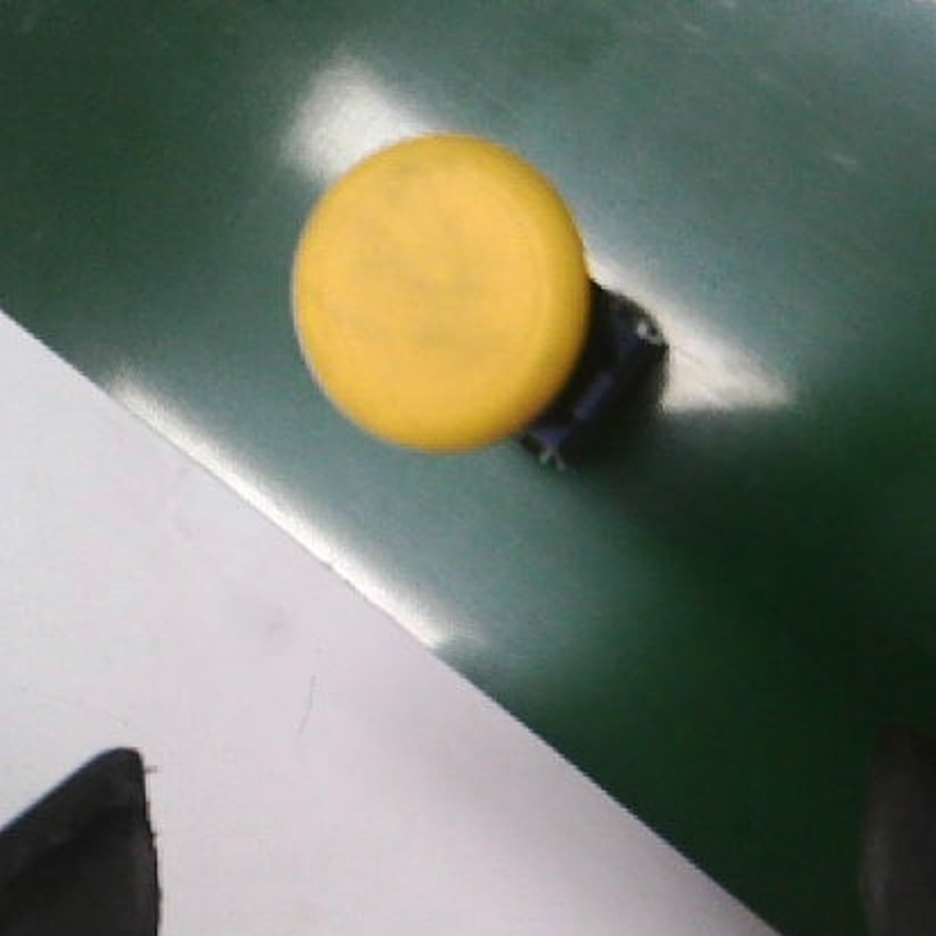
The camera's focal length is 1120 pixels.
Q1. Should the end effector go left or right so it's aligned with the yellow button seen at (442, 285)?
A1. left

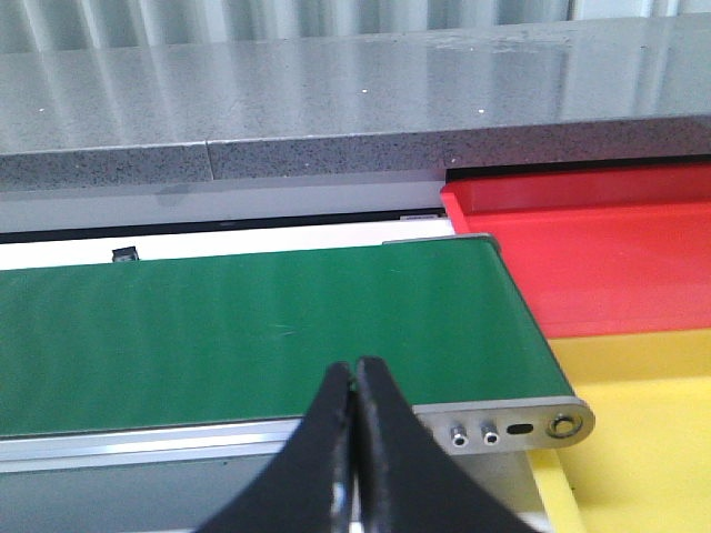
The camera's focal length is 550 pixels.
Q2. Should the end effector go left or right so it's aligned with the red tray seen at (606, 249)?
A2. right

